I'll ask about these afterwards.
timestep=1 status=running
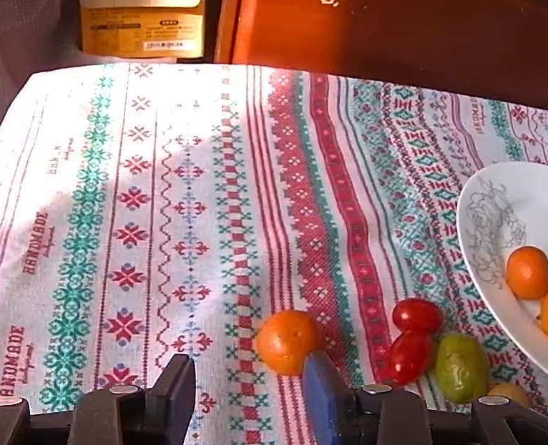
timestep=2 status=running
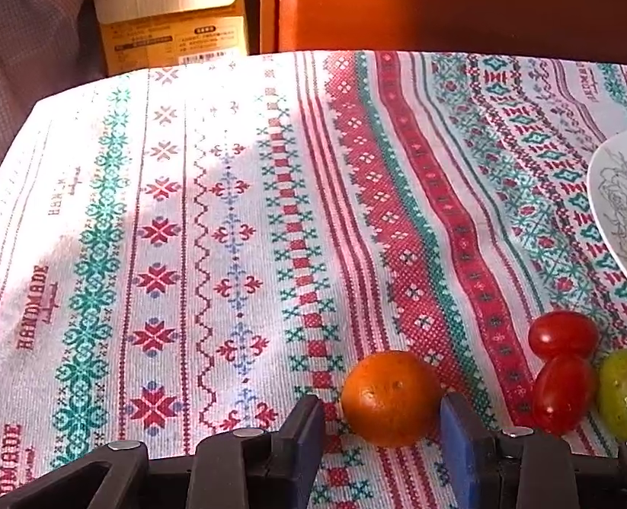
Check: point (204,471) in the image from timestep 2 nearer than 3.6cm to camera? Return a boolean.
False
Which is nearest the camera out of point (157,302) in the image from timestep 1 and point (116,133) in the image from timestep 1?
Point (157,302) in the image from timestep 1
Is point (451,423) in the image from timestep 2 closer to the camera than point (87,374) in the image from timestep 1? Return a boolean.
True
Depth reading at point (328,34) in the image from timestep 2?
Approx. 33.6cm
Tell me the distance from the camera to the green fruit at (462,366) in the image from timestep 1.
Approx. 23.0cm
